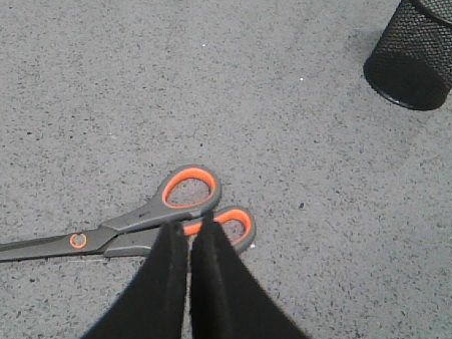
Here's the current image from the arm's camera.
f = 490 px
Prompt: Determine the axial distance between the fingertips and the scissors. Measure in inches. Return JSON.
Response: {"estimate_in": 7.1}

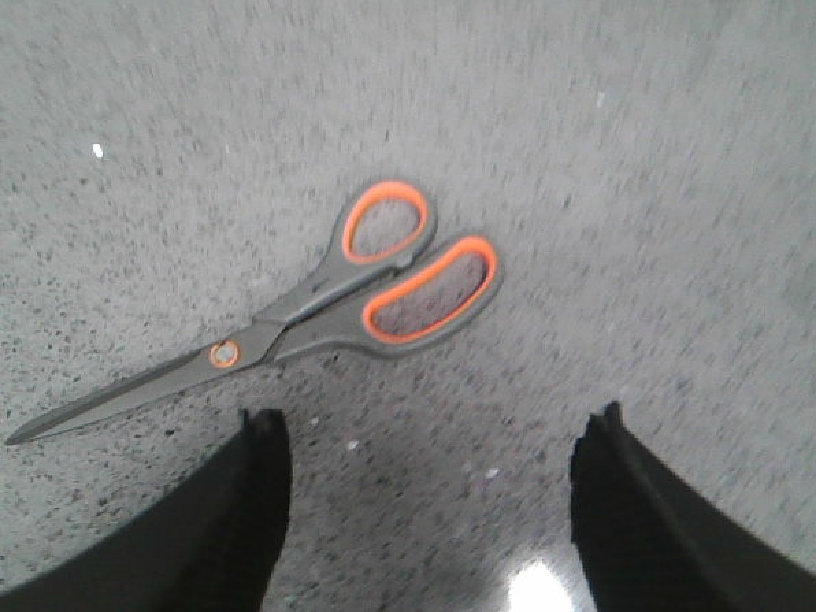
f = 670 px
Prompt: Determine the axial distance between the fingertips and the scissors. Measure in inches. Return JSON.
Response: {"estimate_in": 6.0}

